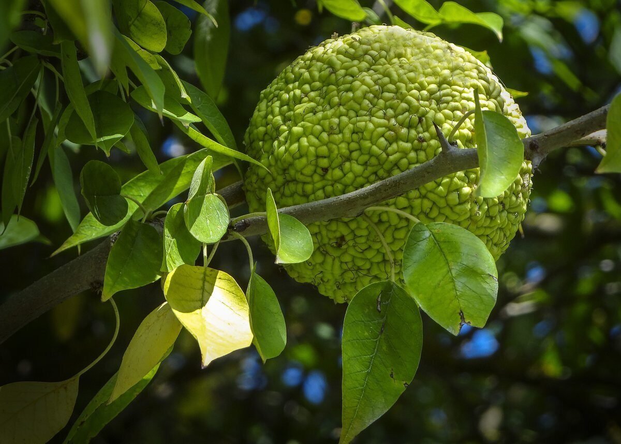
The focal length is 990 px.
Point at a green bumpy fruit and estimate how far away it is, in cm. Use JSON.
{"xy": [376, 140], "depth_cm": 42.6}
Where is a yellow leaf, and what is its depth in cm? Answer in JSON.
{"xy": [210, 309], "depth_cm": 36.0}
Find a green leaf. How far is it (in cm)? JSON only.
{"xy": [145, 191], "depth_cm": 46.8}
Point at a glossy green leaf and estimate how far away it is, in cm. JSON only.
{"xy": [449, 274], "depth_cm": 37.6}
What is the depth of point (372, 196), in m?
0.39
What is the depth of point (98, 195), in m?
0.41
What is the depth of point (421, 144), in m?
0.42
